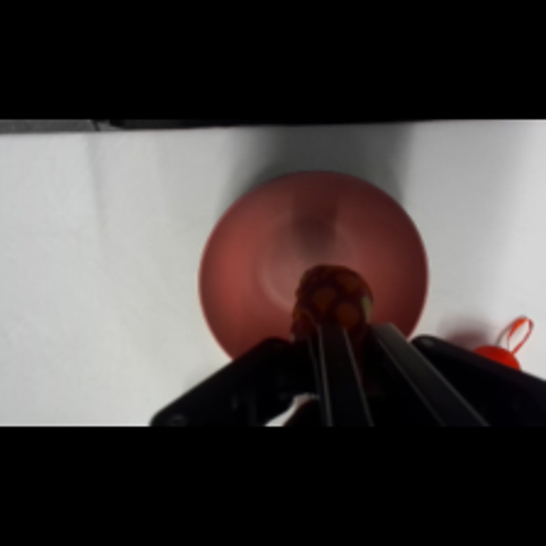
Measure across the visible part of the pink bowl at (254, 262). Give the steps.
Real size ≈ 16.8 cm
Opposite edges: (200, 274), (423, 245)
Size in the image = √((423 − 200)² + (274 − 245)²) = 225 px
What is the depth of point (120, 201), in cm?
27.0
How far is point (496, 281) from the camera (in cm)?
28.0
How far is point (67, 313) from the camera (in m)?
0.30
